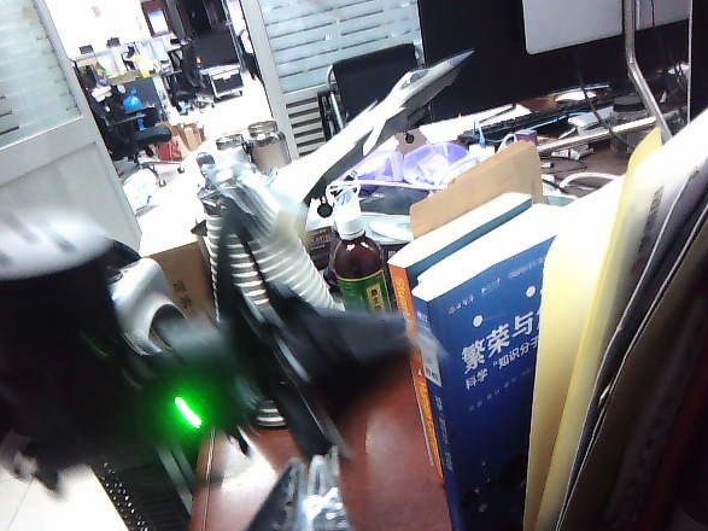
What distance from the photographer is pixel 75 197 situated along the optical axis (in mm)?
2632

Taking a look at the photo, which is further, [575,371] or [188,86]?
[188,86]

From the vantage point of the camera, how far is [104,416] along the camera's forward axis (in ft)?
0.78

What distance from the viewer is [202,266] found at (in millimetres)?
982

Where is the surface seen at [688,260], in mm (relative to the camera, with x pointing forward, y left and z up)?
(204, -124, 2)

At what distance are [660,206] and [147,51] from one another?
5.59m

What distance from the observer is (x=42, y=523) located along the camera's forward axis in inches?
60.94

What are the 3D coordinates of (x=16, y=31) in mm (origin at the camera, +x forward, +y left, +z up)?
(2471, 1528, 1057)

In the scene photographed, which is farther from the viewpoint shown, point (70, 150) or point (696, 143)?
point (70, 150)

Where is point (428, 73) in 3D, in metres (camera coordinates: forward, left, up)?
(0.712, -0.097, 0.250)

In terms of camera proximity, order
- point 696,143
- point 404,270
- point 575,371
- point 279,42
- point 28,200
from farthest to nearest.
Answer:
point 279,42 > point 28,200 > point 404,270 > point 575,371 > point 696,143

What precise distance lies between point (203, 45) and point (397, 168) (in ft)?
15.26

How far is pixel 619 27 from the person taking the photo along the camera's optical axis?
102.3 centimetres

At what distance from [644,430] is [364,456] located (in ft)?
0.89

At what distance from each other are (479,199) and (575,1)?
760 mm

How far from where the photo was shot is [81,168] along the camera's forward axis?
2.71 metres

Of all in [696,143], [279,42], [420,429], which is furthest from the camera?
[279,42]

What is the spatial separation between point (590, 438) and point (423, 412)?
0.663 ft

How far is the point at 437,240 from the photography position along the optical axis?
40.5cm

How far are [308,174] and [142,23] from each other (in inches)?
199.73

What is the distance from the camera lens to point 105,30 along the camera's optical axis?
486.1 cm

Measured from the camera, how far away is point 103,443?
24.0 cm

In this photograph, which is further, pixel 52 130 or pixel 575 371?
pixel 52 130
